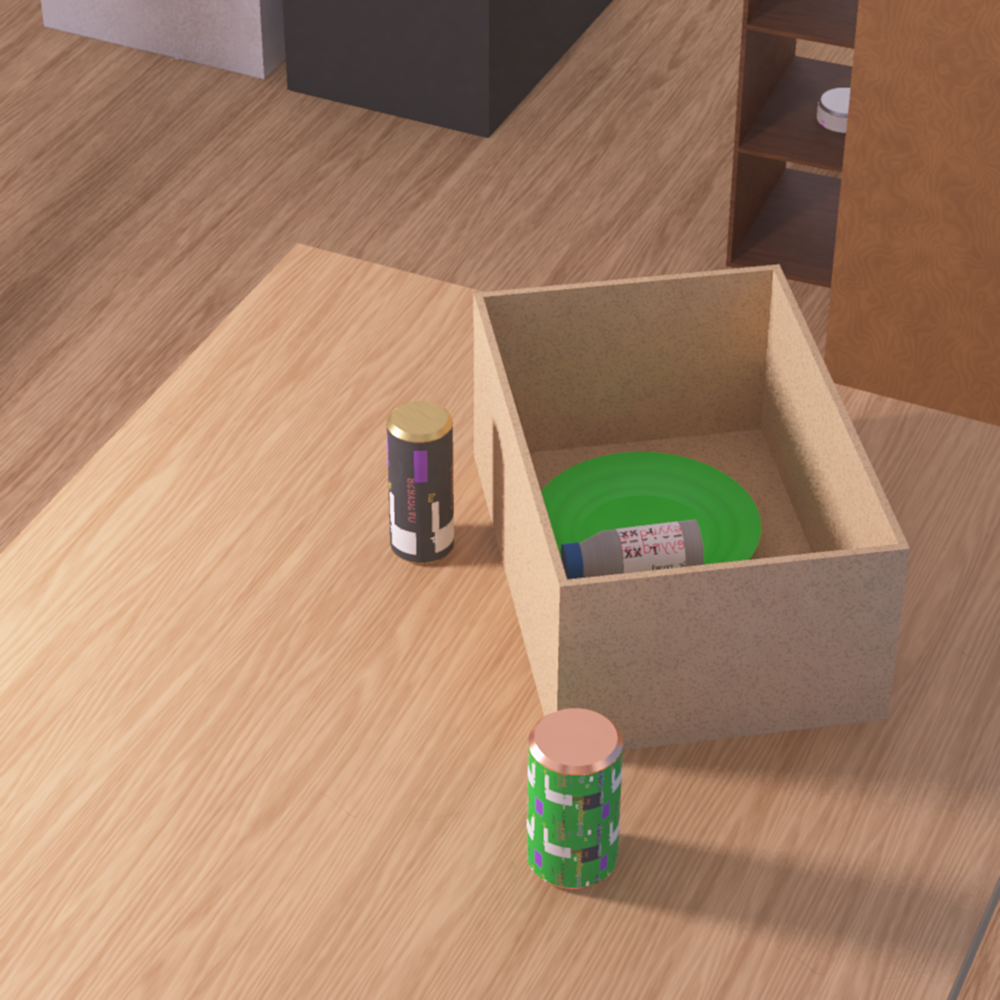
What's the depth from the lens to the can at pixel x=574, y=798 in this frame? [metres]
1.84 meters.
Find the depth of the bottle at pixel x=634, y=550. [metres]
2.11 meters.
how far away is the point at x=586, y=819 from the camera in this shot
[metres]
1.85 meters.
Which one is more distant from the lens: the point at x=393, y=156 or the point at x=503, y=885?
The point at x=393, y=156.
